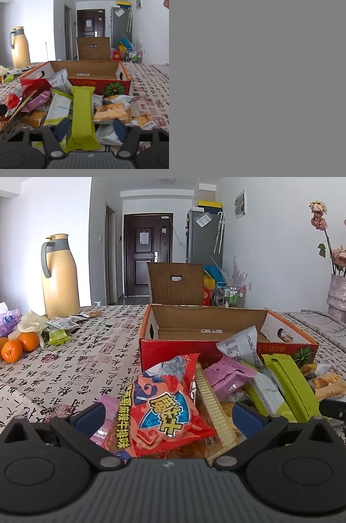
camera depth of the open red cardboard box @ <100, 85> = 28.3 centimeters
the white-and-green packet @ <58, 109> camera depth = 22.5 centimeters
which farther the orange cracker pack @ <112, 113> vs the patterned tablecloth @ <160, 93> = the patterned tablecloth
